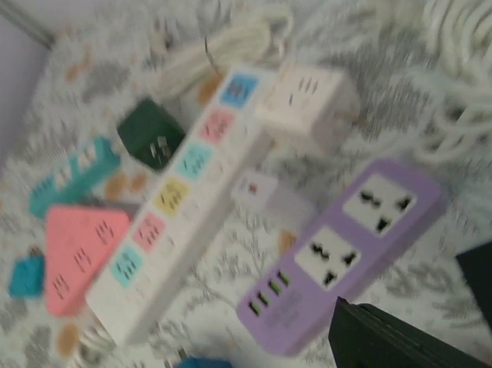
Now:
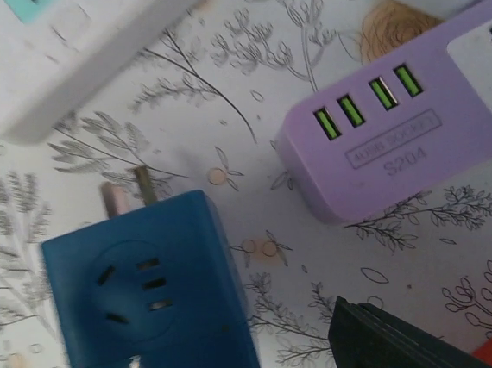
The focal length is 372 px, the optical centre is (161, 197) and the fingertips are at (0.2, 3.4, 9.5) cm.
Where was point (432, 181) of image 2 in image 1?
[305, 327]
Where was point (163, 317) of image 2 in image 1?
out of view
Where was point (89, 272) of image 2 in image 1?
out of view
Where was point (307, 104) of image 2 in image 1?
[244, 301]
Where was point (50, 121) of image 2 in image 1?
[146, 330]
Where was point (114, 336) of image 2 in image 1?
out of view
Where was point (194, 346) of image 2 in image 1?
out of view
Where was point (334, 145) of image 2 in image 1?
[259, 318]
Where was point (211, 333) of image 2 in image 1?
out of view
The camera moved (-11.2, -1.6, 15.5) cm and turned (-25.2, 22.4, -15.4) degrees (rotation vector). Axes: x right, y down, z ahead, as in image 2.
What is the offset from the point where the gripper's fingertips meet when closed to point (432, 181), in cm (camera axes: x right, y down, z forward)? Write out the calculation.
Match in image 1: (305, 327)
Lens distortion: small
Without the rotation = (305, 327) rotated by (25.2, -22.4, 15.4) degrees = (135, 167)
Shift in x = 135 − 432 = -297 px
Pixels from centre = 135 − 161 = -26 px
Depth = (focal length × move right − pixels from centre × move ahead) ÷ shift = (372 × (-11.2) − (-26) × 15.5) ÷ (-297) = (-4166.4 − (-403)) ÷ (-297) = -3763.4 ÷ (-297) = 12.7 cm
Right of the camera ≈ 9.4 cm
Down from the camera ≈ -0.5 cm
Offset = (right, down, depth) − fingertips = (9.4, -0.5, 12.7) − (0.2, 3.4, 9.5) = (9.2, -3.9, 3.2) cm
Between the fingers? no
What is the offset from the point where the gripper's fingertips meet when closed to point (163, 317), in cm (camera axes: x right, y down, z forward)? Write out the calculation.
Match in image 1: out of view, so can't triangulate
Depth by eye ≈ 11.3 cm
Right of the camera = (x − centre x) × depth ÷ focal length = (163 − 161) × 11.3 ÷ 372 = 0.1 cm
Down from the camera = (y − centre y) × depth ÷ focal length = (317 − 197) × 11.3 ÷ 372 = 3.6 cm
Offset = (right, down, depth) − fingertips = (0.1, 3.6, 11.3) − (0.2, 3.4, 9.5) = (-0.1, 0.2, 1.8) cm
Between the fingers? maybe
